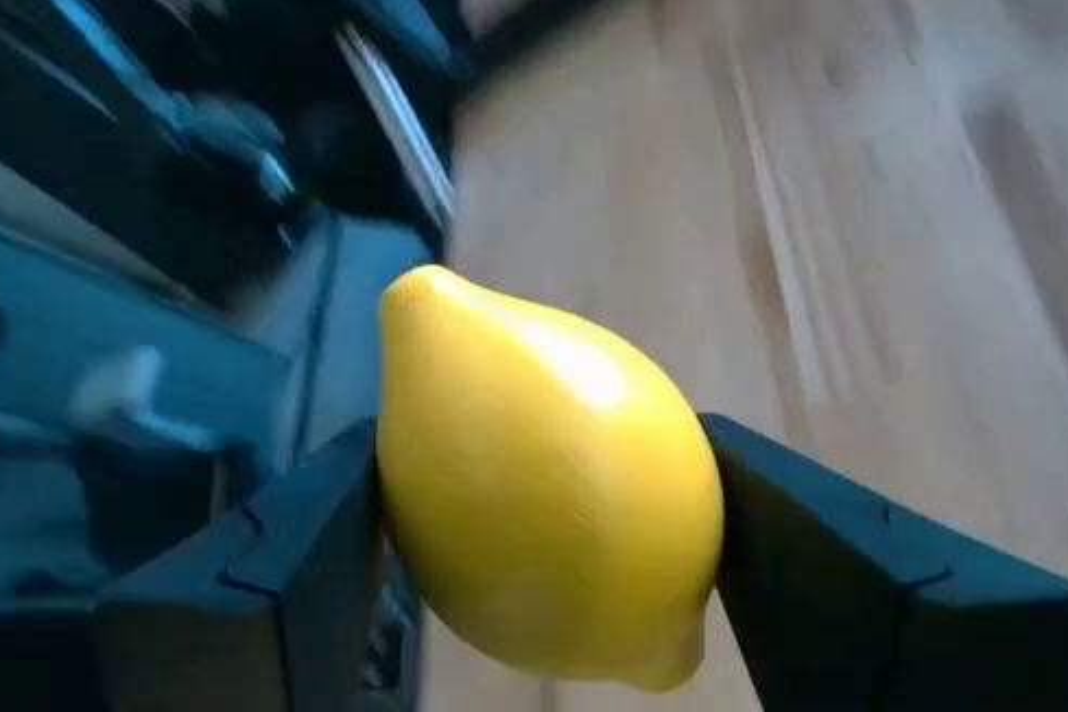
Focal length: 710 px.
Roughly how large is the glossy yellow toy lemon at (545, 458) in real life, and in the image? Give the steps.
True size ≈ 4.4 cm
Opposite edges: (516, 665), (566, 313)
Apparent size = √((566 - 516)² + (665 - 313)²) = 356 px
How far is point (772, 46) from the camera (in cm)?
38.5
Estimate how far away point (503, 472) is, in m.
0.08
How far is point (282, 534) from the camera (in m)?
0.07
